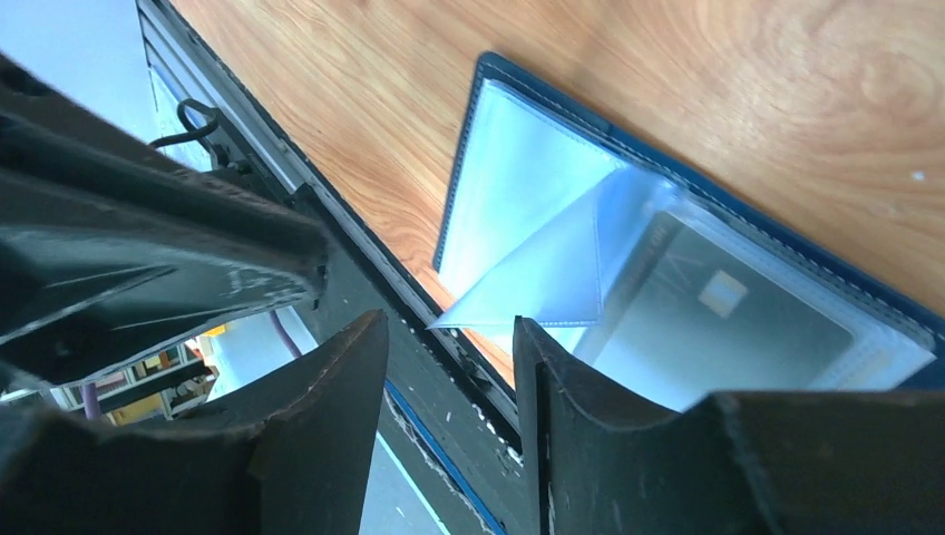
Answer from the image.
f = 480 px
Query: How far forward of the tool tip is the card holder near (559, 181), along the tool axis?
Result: 3.6 centimeters from the fingertips.
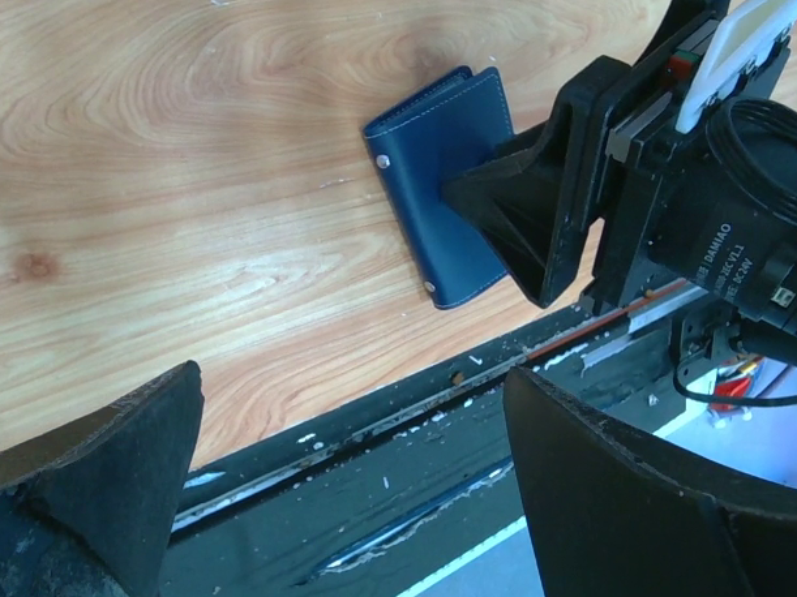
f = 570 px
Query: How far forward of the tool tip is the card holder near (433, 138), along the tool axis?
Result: 15.4 centimeters from the fingertips.
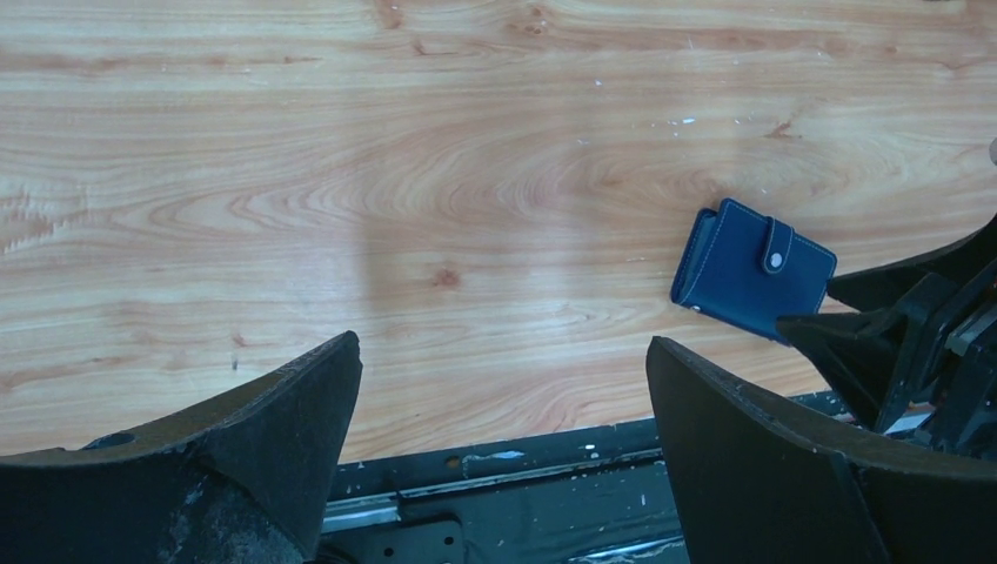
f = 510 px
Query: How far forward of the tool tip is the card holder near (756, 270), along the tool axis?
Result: 15.2 centimeters from the fingertips.
